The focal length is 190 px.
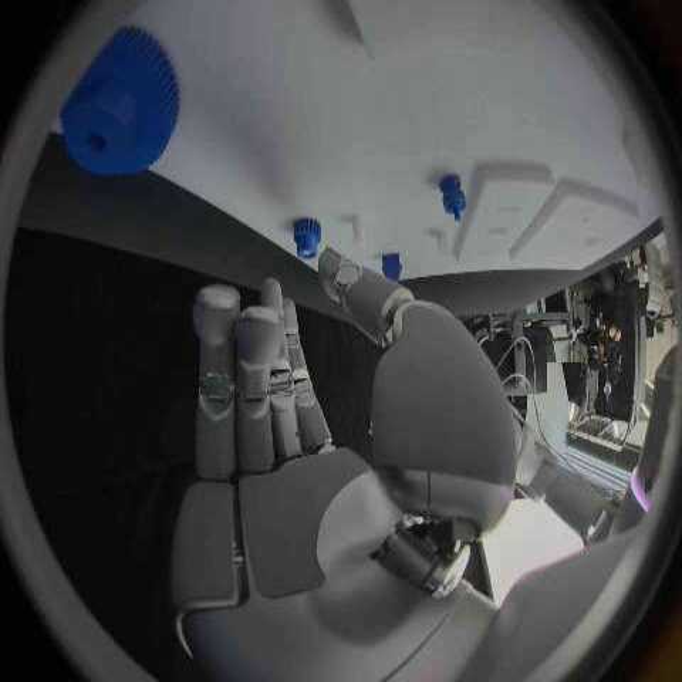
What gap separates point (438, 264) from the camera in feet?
0.679

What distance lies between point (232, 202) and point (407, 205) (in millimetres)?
121

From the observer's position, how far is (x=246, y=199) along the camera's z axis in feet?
0.347

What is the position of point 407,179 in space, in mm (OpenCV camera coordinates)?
(43, -77, 94)

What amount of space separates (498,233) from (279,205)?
17.5cm

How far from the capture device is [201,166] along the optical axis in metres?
0.072

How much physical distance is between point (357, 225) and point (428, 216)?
0.184 ft

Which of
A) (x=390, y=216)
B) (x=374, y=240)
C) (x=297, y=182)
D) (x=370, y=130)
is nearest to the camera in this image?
(x=370, y=130)

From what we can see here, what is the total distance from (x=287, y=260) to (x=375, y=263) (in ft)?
0.337

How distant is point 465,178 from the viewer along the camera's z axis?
0.273 feet

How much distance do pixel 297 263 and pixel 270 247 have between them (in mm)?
45

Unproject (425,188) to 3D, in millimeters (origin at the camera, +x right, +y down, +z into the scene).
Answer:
(57, -77, 99)

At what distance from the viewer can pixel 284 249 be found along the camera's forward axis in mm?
185

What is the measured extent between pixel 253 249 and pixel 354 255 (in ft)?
0.346

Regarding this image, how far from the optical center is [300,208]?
0.121 meters

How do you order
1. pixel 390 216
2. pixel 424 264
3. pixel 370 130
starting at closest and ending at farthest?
pixel 370 130 → pixel 390 216 → pixel 424 264

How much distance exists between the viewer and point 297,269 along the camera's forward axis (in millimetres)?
236

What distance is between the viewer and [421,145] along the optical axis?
71 millimetres

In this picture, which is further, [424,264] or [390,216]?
[424,264]

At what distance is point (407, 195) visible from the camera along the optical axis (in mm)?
107

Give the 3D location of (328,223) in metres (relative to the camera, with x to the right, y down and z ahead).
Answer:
(-0.005, -0.074, 0.141)

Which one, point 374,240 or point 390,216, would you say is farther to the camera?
point 374,240
